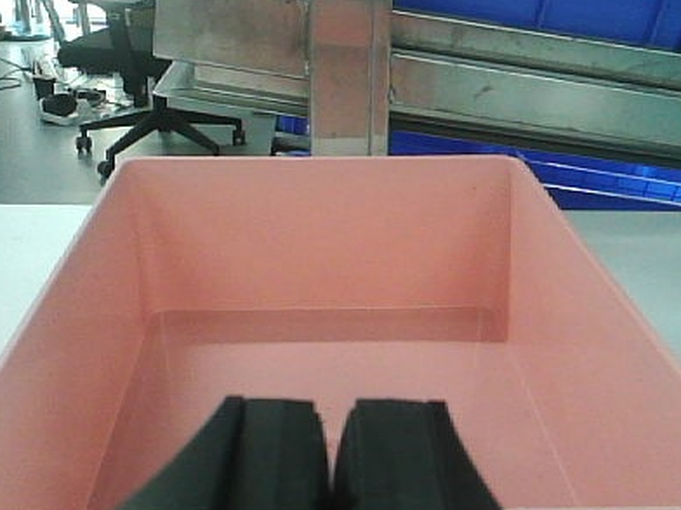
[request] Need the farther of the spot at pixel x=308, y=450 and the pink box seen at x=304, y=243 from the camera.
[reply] The pink box seen at x=304, y=243 is farther.
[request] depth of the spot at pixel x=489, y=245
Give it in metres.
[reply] About 0.518 m.
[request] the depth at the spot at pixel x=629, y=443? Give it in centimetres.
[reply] Roughly 34.3 cm.
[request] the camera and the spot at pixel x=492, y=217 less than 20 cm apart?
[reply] Nope
